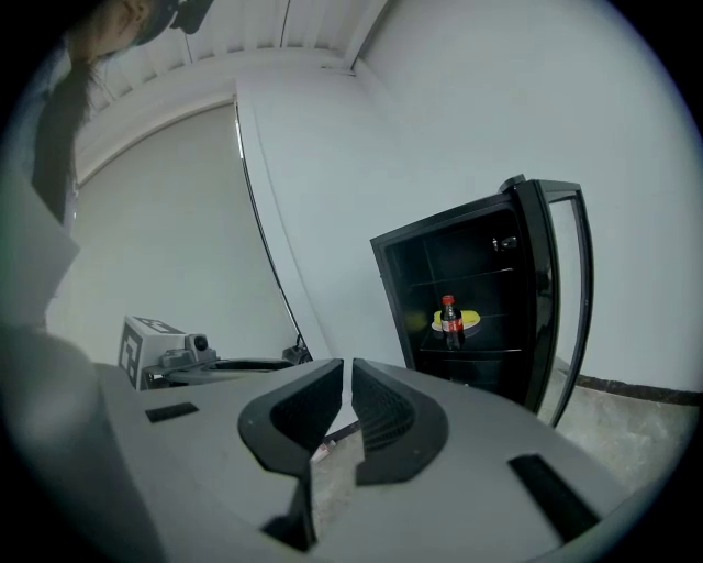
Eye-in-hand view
I'd like the distance from the camera to the point at (x=428, y=392).
[a] 166 millimeters [b] 102 millimeters [c] 63 millimeters [d] 269 millimeters
[c] 63 millimeters
Distance of the point at (x=363, y=322) from the lens?
[a] 410 millimeters [b] 1848 millimeters [c] 871 millimeters
[c] 871 millimeters
what is distance of the point at (x=215, y=261) to the camera
[a] 817 millimeters [b] 529 millimeters
[a] 817 millimeters
Can you measure the point at (x=363, y=322) to the point at (x=215, y=261)?
[a] 1305 millimeters [b] 925 millimeters
[b] 925 millimeters
Compute the depth of the point at (x=359, y=269) in camera coordinates.
[a] 1330 millimeters [b] 2040 millimeters [c] 3131 millimeters [d] 867 millimeters
[d] 867 millimeters
